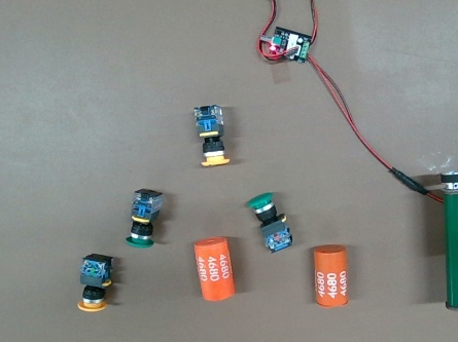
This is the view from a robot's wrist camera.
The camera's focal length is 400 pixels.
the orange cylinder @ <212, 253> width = 4.6 cm
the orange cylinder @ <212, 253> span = 8.4 cm
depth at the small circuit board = 51.9 cm
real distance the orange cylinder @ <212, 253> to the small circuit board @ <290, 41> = 29.9 cm
